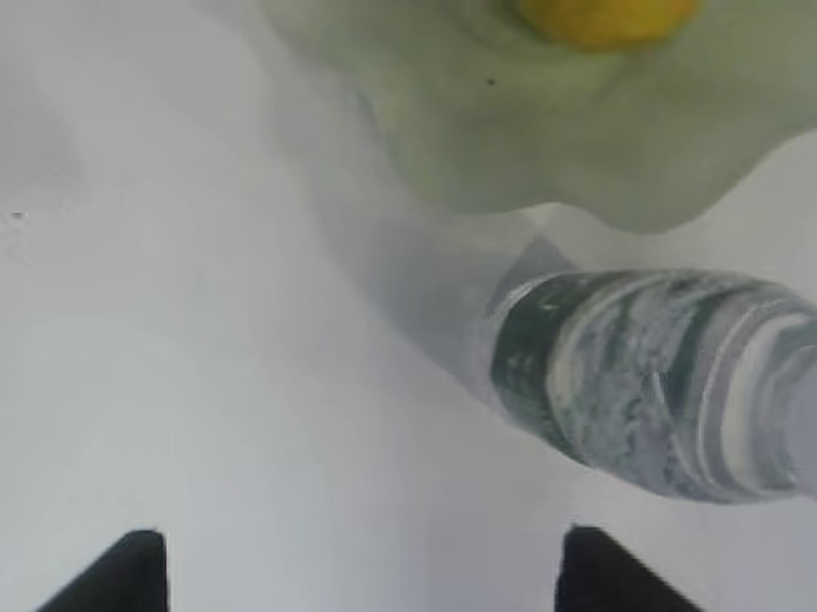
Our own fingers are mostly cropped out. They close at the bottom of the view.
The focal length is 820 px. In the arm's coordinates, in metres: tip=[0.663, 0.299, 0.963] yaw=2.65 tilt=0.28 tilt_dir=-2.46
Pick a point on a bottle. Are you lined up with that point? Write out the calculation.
Bottle: pixel (704, 386)
Where the gripper would land: (302, 404)
Gap right in the picture ≈ 0.079 m
Gap up in the picture ≈ 0.023 m
Picture right, in the arm's axes = (cos(yaw), sin(yaw)) = (cos(2.65), sin(2.65)) = (-0.882, 0.472)
Picture up, in the arm's axes = (-sin(yaw), cos(yaw)) = (-0.472, -0.882)
Move = gap right × picture right + gap up × picture up = 0.079 × (-0.882, 0.472) + 0.023 × (-0.472, -0.882) = (-0.081, 0.017) m
Goal = tip + move = (0.663, 0.299) + (-0.081, 0.017) = (0.582, 0.316) m
Length of the move = √((-0.081)² + 0.017²) = 0.083 m
Lined up (within 0.02 m)? 0.083 ≥ 0.02, so no
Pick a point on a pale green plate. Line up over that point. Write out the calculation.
Pale green plate: pixel (498, 120)
Where the gripper would land: (302, 404)
Gap right in the picture ≈ 0.070 m
Gap up in the picture ≈ 0.104 m
Picture right, in the arm's axes = (cos(yaw), sin(yaw)) = (cos(2.65), sin(2.65)) = (-0.882, 0.472)
Picture up, in the arm's axes = (-sin(yaw), cos(yaw)) = (-0.472, -0.882)
Move = gap right × picture right + gap up × picture up = 0.070 × (-0.882, 0.472) + 0.104 × (-0.472, -0.882) = (-0.111, -0.059) m
Goal = tip + move = (0.663, 0.299) + (-0.111, -0.059) = (0.552, 0.240) m
Length of the move = √((-0.111)² + (-0.059)²) = 0.126 m
Lined up to begin with (within 0.02 m)? 0.126 ≥ 0.02, so no
